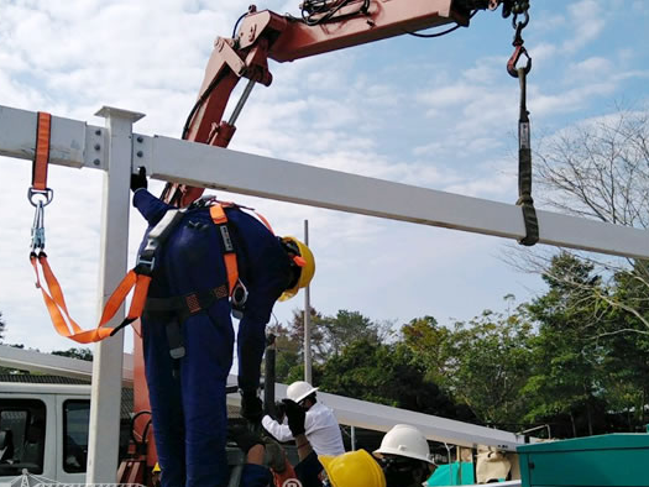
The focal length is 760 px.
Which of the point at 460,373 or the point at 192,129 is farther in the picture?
the point at 460,373

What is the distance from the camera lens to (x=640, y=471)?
9.79 ft

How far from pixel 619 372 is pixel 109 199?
68.8 ft

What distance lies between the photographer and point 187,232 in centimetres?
315

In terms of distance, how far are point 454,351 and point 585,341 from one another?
5418 millimetres

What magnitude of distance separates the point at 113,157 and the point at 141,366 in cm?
289

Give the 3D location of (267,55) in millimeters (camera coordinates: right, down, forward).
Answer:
(-456, -1515, 6169)

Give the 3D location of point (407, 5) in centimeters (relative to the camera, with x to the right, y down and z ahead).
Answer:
(60, -172, 553)

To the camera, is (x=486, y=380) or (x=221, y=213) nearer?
(x=221, y=213)

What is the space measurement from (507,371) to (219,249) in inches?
866

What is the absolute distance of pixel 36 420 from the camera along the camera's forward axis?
16.8ft

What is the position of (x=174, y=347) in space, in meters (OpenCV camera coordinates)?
(-0.61, 0.42, 3.08)

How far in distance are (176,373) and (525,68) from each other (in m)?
2.70

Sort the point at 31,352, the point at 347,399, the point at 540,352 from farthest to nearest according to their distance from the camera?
1. the point at 540,352
2. the point at 347,399
3. the point at 31,352

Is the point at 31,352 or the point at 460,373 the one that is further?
the point at 460,373

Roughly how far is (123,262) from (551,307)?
21022 mm

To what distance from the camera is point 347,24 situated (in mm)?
5822

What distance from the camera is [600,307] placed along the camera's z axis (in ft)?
56.3

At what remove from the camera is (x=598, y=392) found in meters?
22.3

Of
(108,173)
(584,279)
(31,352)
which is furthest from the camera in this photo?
(584,279)

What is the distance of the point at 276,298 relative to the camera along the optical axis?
348cm

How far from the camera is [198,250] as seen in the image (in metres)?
3.12

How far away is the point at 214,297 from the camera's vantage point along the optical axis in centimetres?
308
